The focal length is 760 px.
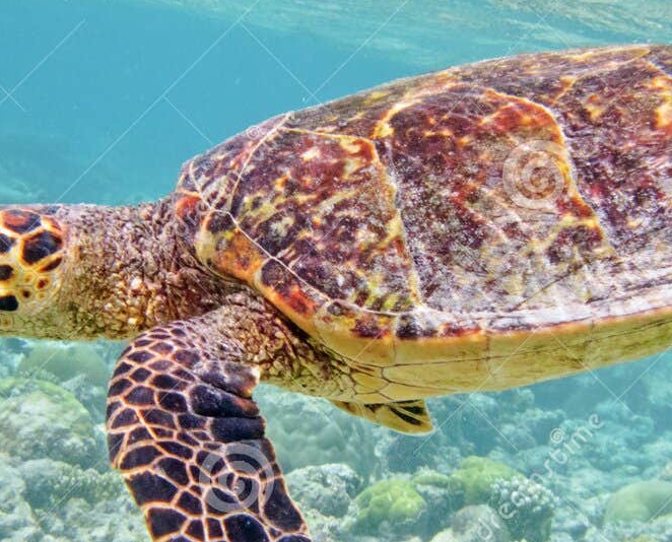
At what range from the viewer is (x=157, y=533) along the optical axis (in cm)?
296

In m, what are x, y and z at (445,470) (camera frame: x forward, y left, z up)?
(11.76, -1.76, -3.19)

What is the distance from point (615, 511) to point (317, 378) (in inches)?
375

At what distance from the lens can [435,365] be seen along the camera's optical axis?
3.68 m

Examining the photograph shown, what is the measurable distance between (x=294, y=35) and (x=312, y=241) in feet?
163

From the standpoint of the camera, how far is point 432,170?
3.80 m

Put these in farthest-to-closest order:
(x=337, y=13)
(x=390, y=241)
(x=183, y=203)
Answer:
(x=337, y=13) > (x=183, y=203) > (x=390, y=241)

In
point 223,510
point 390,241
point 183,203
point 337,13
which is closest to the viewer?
point 223,510

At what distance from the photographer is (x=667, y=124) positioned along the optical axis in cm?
384

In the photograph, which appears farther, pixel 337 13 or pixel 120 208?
pixel 337 13

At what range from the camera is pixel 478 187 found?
3.73m

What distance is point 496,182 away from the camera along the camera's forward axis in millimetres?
3734

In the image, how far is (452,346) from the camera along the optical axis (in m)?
3.48

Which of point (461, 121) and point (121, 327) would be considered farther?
point (121, 327)

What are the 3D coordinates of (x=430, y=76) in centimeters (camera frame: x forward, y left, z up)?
(499, -62, 122)

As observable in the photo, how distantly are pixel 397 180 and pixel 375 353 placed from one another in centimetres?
88

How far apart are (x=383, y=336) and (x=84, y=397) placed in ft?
32.9

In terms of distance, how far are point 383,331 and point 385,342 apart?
0.05m

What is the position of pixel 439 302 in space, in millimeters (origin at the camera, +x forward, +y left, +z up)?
(3540, -491, -160)

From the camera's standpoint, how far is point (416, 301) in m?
3.55

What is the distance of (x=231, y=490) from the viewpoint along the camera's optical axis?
3.18 meters

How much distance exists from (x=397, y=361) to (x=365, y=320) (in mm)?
270

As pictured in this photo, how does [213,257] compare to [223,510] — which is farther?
[213,257]
